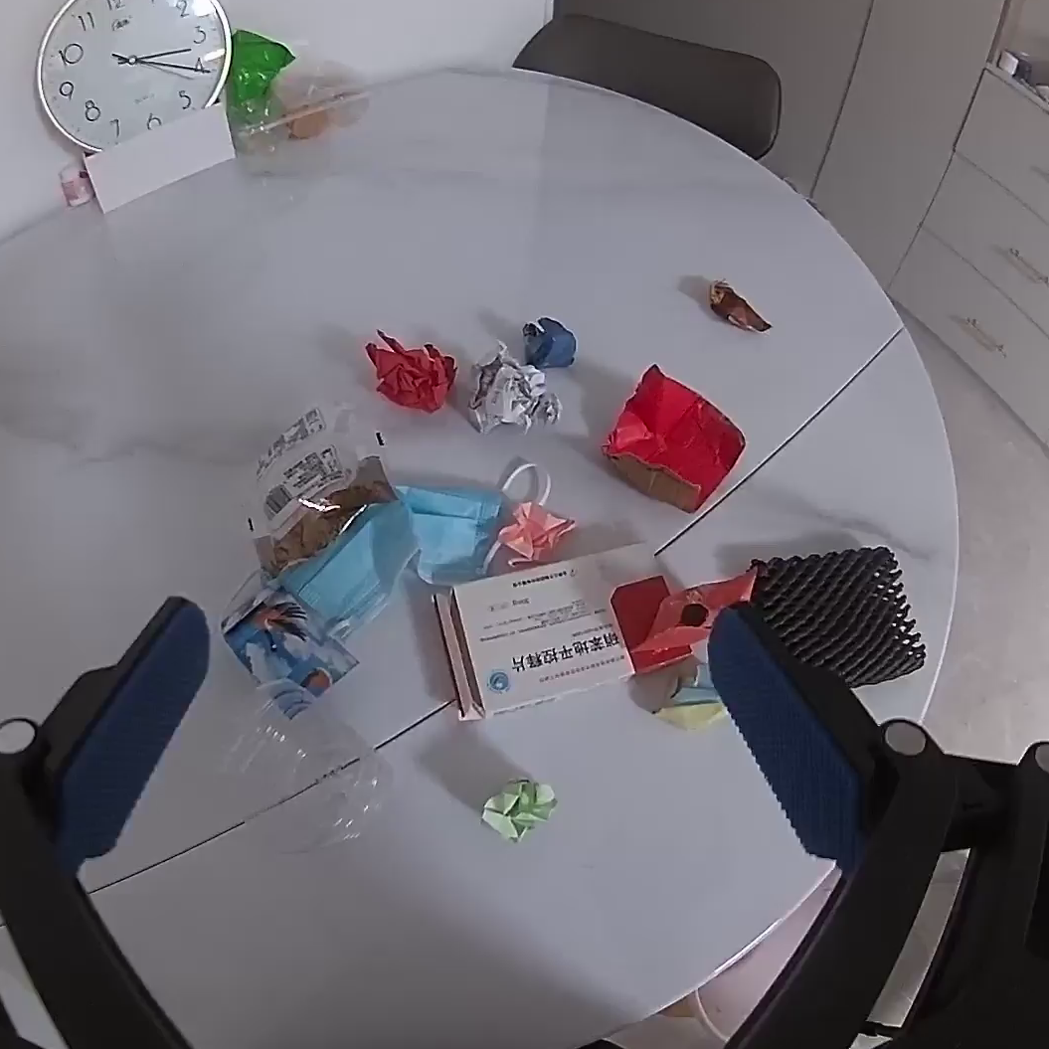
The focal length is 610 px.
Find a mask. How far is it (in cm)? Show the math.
Position in the image: (348, 579)
Edge pixels: (338, 538), (387, 602)
Span in the image = sqrt((387 - 338)^2 + (602 - 538)^2) = 81 px
Actual span ≈ 5.0 cm
Depth = focal length * actual span / span in the image = 610 * 5.0 / 81 = 37.7 cm
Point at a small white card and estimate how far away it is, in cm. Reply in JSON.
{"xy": [194, 143], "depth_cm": 67.1}
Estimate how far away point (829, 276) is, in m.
0.58
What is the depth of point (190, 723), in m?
0.32
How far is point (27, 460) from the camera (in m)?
0.43
